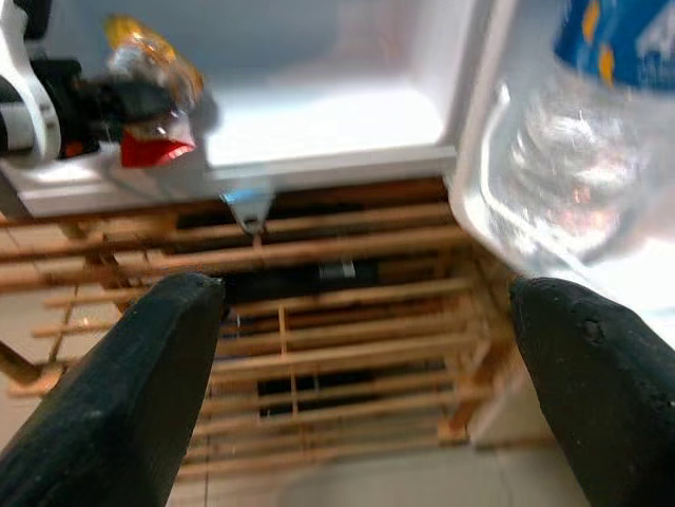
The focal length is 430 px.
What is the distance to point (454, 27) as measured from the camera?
0.30 metres

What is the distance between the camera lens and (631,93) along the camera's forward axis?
14.7 centimetres

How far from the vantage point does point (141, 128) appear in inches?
11.94

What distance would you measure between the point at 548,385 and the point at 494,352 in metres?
0.53

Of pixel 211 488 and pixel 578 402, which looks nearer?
pixel 578 402

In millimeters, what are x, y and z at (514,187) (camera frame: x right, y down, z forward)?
(86, -30, 207)

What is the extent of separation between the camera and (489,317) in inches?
19.80

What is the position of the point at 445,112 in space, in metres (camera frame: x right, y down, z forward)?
(0.086, -0.109, 0.341)

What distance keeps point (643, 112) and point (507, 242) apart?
8.6cm

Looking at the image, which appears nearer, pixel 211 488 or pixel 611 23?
pixel 611 23

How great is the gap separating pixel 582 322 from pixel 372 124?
327 millimetres

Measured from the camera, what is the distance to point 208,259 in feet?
1.07

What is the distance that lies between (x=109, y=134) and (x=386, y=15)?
30.4 cm

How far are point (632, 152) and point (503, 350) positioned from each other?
0.45 meters

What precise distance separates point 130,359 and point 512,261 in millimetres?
204

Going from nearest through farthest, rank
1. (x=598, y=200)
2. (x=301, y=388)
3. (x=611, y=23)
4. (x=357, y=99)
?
(x=611, y=23)
(x=598, y=200)
(x=357, y=99)
(x=301, y=388)

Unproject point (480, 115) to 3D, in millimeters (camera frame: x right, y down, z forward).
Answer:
(70, -65, 208)

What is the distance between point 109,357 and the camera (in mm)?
61

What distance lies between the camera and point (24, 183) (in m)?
0.33

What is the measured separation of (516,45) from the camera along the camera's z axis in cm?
17.9

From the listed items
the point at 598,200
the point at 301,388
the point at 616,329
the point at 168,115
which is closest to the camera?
the point at 616,329

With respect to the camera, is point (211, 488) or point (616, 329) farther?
point (211, 488)

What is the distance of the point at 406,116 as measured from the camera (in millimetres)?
377
